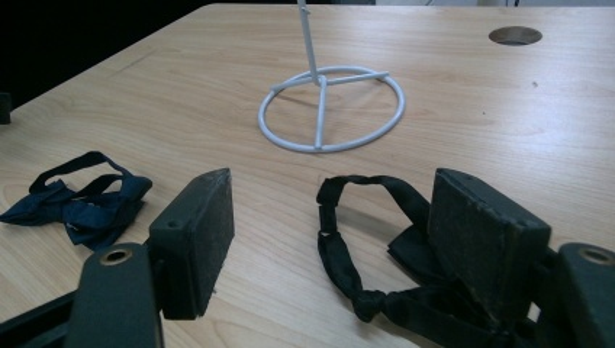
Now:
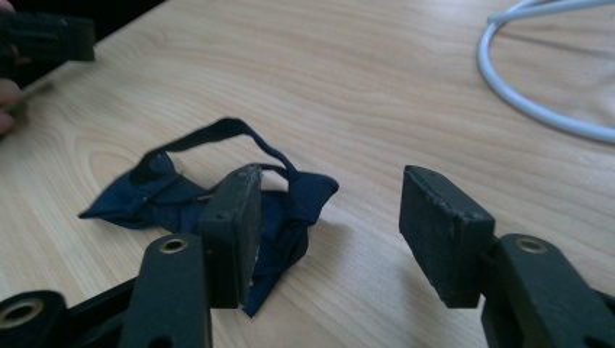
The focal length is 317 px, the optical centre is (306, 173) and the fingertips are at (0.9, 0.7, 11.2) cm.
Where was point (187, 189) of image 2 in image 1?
[67, 193]
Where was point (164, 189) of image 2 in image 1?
[52, 194]
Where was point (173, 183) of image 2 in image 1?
[58, 191]
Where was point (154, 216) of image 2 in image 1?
[47, 213]
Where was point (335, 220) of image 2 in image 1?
[156, 203]
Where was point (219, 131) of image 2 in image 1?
[90, 159]
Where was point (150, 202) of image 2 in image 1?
[43, 203]
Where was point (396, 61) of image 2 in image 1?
[218, 114]
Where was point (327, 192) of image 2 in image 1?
[142, 184]
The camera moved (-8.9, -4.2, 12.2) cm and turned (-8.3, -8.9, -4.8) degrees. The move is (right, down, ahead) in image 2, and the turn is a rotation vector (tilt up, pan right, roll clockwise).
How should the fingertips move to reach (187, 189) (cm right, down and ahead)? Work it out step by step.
In image 1: (67, 193)
Lens distortion: small
With the camera's turn undone = (67, 193) rotated by (8.3, 8.9, 4.8) degrees = (137, 131)
Disparity in y = 131 − 189 = -58 px
Pixels from centre = 131 − 173 = -42 px
Depth = (focal length × move down − pixels from centre × move ahead) / disparity = (317 × (-4.2) − (-42) × 12.2) / (-58) = (-1331.4 − (-512.4)) / (-58) = -819 / (-58) = 14.1 cm
Right of the camera = (x − centre x) × depth / focal length = (187 − 306) × 14.1 / 317 = -5.3 cm
Down from the camera = (y − centre y) × depth / focal length = (189 − 173) × 14.1 / 317 = 0.7 cm
From the fingertips = (right, down, depth) − fingertips = (-5.3, 0.7, 14.1) − (0.9, 0.7, 11.2) = (-6.2, 0.0, 2.9) cm
Would the fingertips close on that exact spot? no
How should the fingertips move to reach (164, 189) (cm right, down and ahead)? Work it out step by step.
In image 1: (52, 194)
Lens distortion: small
With the camera's turn undone = (52, 194) rotated by (8.3, 8.9, 4.8) degrees = (124, 131)
Disparity in y = 131 − 189 = -58 px
Pixels from centre = 131 − 173 = -42 px
Depth = (focal length × move down − pixels from centre × move ahead) / disparity = (317 × (-4.2) − (-42) × 12.2) / (-58) = (-1331.4 − (-512.4)) / (-58) = -819 / (-58) = 14.1 cm
Right of the camera = (x − centre x) × depth / focal length = (164 − 306) × 14.1 / 317 = -6.3 cm
Down from the camera = (y − centre y) × depth / focal length = (189 − 173) × 14.1 / 317 = 0.7 cm
From the fingertips = (right, down, depth) − fingertips = (-6.3, 0.7, 14.1) − (0.9, 0.7, 11.2) = (-7.2, 0.0, 2.9) cm
Would the fingertips close on that exact spot? no
